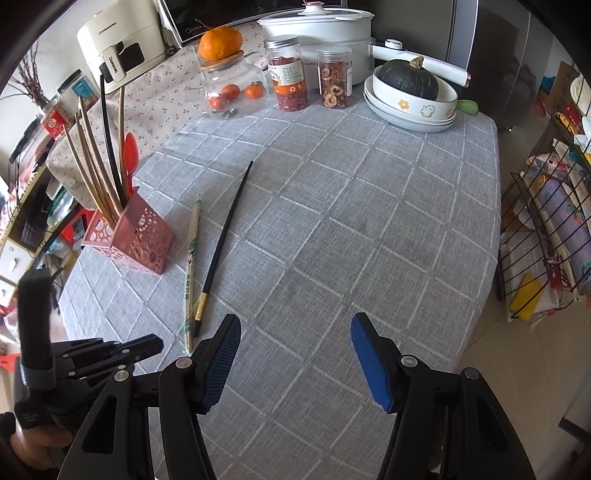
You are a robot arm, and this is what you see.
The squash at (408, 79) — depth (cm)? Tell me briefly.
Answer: From the viewpoint of this photo, the squash at (408, 79) is 22.4 centimeters away.
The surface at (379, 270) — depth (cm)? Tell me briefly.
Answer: From the viewpoint of this photo, the surface at (379, 270) is 22.9 centimeters away.
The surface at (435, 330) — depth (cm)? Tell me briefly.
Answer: From the viewpoint of this photo, the surface at (435, 330) is 19.5 centimeters away.
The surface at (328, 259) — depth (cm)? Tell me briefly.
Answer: From the viewpoint of this photo, the surface at (328, 259) is 24.1 centimeters away.
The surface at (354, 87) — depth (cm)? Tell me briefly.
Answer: From the viewpoint of this photo, the surface at (354, 87) is 36.3 centimeters away.
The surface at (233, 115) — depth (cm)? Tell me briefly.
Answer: From the viewpoint of this photo, the surface at (233, 115) is 37.5 centimeters away.
